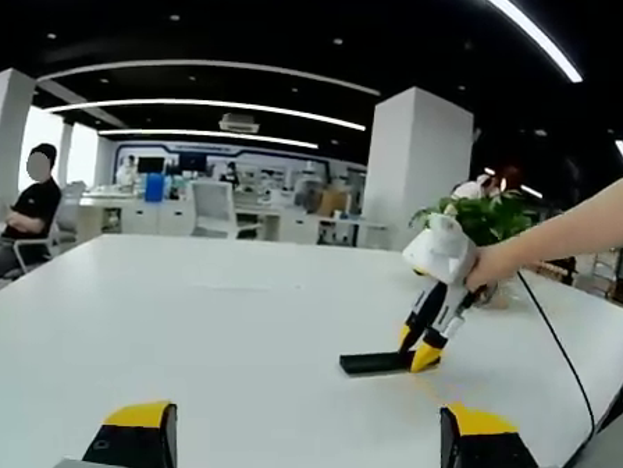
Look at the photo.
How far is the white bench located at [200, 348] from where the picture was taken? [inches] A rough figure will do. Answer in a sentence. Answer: Relative to the camera, the white bench located at [200, 348] sits at a depth of 14 in.
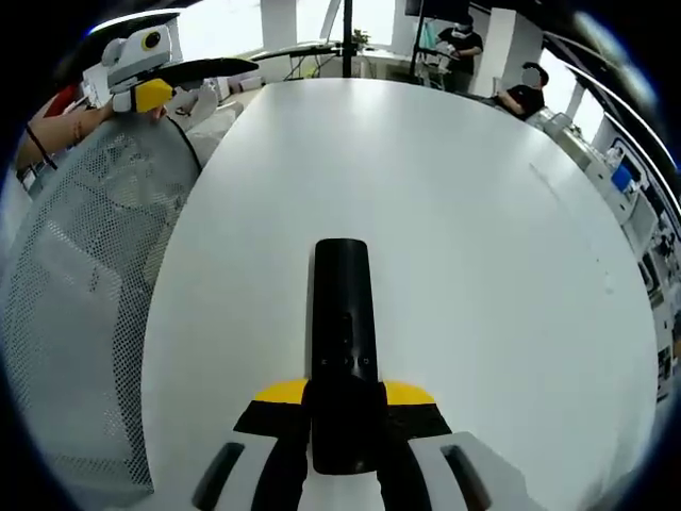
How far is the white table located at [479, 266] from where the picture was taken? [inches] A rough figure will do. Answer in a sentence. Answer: Relative to the camera, the white table located at [479, 266] sits at a depth of 7 in.
